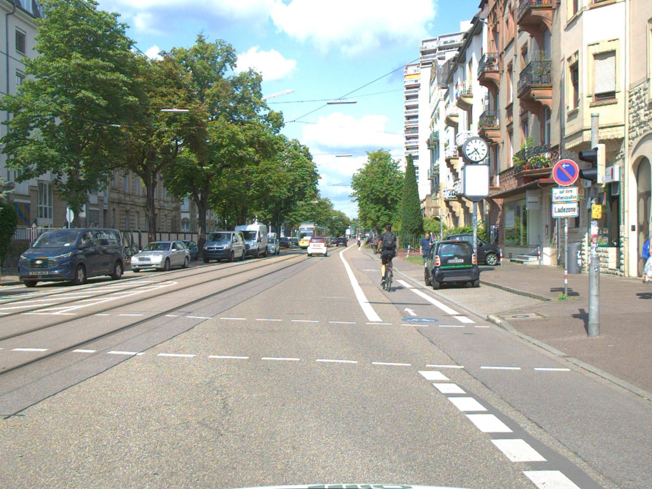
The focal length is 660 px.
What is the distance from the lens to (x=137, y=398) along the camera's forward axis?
6.20 m

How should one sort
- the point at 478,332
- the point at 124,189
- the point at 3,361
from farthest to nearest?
the point at 124,189, the point at 478,332, the point at 3,361

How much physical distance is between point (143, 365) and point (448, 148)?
171 feet

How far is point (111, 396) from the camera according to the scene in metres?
6.27

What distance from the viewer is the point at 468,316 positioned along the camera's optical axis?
13333 mm

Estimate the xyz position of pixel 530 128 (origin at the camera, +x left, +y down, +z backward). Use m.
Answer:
(-10.44, -5.64, -33.50)

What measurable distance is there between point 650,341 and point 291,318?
20.2 feet

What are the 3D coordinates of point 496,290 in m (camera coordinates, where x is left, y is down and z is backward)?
(-4.92, 1.26, -19.01)

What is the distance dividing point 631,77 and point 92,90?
912 inches

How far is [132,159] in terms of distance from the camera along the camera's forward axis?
132ft

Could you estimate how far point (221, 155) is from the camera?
49397mm

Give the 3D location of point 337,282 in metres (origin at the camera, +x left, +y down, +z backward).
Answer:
(-0.39, 1.25, -22.66)

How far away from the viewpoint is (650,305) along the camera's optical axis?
42.5 ft

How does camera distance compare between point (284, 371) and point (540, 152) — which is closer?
point (284, 371)

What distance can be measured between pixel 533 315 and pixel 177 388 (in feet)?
26.0

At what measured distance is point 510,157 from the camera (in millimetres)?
38776

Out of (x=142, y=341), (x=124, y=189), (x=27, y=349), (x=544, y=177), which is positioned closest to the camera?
(x=27, y=349)

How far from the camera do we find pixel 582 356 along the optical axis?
8676mm

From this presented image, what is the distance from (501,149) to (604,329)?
31.6 metres

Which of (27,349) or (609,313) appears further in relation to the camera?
(609,313)

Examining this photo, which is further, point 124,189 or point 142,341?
point 124,189

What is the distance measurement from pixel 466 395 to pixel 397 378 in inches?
40.9

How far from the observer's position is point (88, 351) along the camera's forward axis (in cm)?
866
